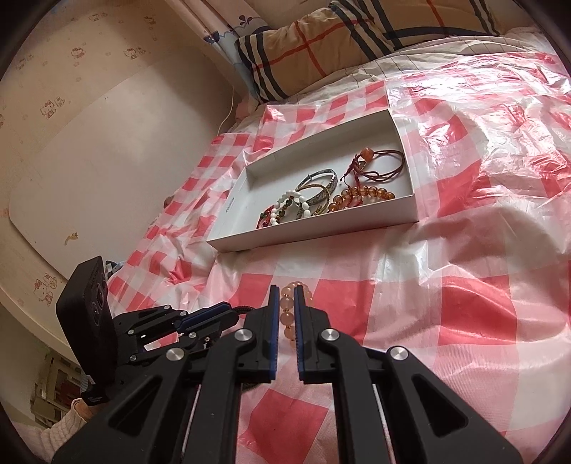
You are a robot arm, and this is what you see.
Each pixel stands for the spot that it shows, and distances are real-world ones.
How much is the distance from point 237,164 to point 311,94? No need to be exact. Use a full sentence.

The Euclidean distance from point 237,164 to point 311,94 measures 43 cm.

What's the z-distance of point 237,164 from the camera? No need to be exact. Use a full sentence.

The scene depth at point 237,164 is 57 cm.

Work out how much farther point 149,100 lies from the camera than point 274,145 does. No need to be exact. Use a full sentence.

Behind point 274,145, at a greater camera distance, sits point 149,100, by 16 cm.

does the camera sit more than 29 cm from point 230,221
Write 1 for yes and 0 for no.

1

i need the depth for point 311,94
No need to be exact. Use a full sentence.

The estimated depth of point 311,94 from the camera is 70 cm.

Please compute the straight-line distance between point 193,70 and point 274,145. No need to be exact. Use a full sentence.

From point 193,70 to point 274,145 it is 91 cm.

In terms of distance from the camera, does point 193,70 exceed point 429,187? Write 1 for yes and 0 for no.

1

